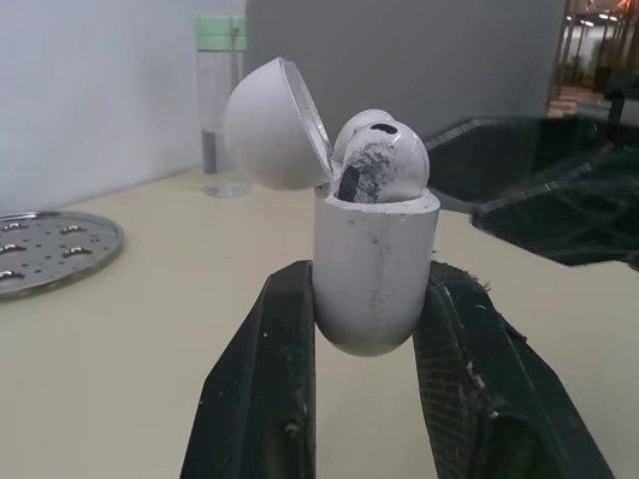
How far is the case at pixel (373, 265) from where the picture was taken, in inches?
~3.0 inches.
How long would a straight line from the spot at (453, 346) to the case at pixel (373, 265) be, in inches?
~0.7 inches.
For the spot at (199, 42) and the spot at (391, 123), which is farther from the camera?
The spot at (199, 42).
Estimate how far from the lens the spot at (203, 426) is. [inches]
~2.4 inches.
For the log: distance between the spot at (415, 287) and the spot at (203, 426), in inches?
~1.6 inches.
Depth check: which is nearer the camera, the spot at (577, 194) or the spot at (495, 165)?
The spot at (577, 194).
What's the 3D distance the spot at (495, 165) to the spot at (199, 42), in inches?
~24.6 inches.
